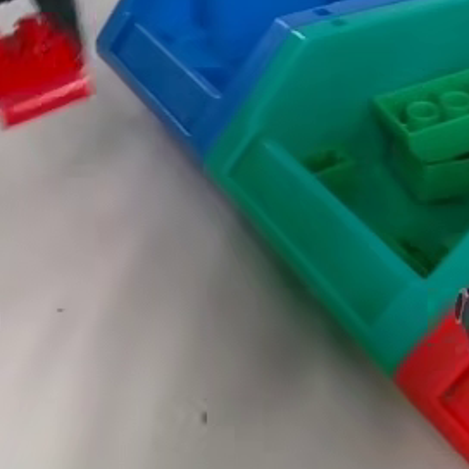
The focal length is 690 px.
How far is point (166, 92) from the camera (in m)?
0.304
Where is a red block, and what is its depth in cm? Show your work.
Location: (28, 69)
Endpoints: (15, 30), (48, 112)
Size in the image = √((48 - 15)² + (112 - 30)²) = 88 px
Real size ≈ 3.1 cm
Depth = focal length · real size / size in the image = 690 · 3.1 / 88 = 24.3 cm
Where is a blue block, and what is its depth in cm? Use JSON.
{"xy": [204, 14], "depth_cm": 35.0}
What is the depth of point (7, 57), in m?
0.240
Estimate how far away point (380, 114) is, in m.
0.277
